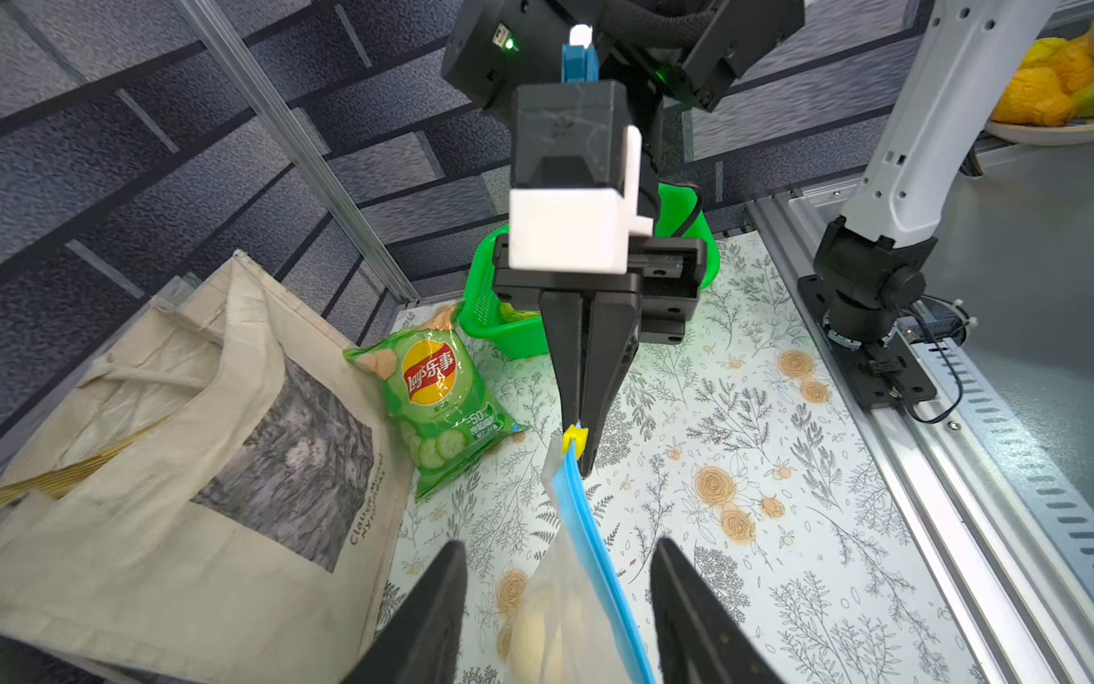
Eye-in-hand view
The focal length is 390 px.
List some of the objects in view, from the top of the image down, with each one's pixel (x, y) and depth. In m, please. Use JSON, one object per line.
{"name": "green plastic basket", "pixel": [480, 317], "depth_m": 0.596}
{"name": "green chip bag", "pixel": [446, 415], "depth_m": 0.478}

